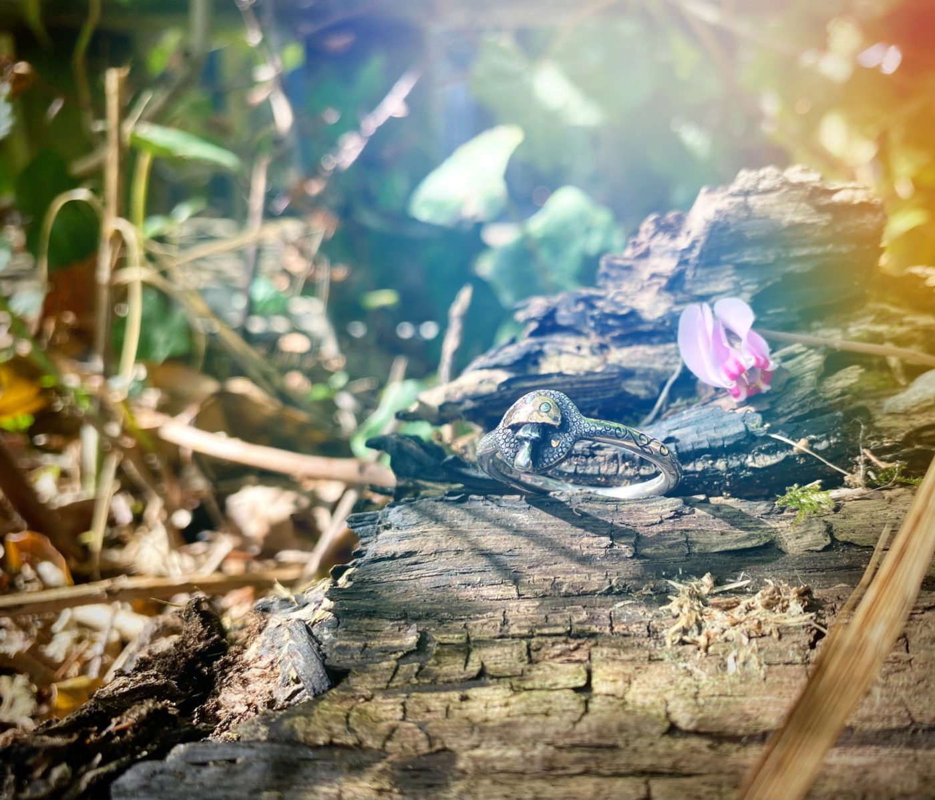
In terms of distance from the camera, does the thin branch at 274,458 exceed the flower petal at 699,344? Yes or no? Yes
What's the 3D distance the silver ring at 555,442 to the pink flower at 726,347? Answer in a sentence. It's about 1.0 inches.
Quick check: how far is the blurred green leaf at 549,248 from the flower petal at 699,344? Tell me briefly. Somewhere around 2.4 inches.
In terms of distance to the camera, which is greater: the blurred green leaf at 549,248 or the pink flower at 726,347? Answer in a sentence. I'd go with the blurred green leaf.
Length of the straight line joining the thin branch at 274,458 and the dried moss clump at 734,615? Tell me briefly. Best guess: 3.4 inches.
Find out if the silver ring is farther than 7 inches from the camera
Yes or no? No
